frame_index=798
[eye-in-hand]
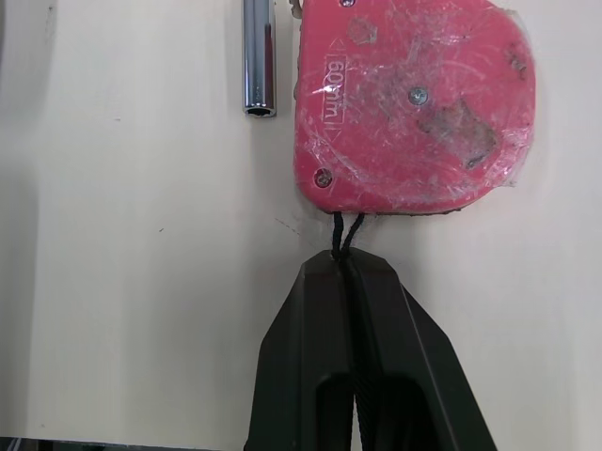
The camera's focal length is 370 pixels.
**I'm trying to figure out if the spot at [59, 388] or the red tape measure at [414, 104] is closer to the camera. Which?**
red tape measure at [414, 104]

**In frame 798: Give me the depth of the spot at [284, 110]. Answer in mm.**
110

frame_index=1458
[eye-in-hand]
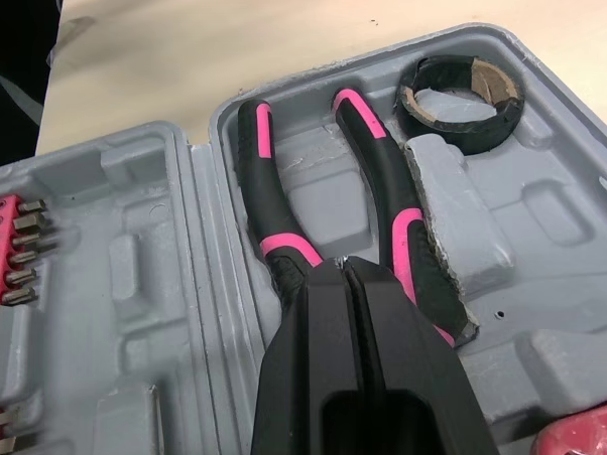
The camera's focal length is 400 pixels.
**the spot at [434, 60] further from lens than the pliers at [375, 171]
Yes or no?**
Yes

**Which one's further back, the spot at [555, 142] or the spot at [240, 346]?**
spot at [555, 142]

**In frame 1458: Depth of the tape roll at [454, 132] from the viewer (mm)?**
134

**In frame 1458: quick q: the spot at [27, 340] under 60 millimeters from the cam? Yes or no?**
No

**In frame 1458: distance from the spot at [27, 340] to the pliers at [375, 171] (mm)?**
121

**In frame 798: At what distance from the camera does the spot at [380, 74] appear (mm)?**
89

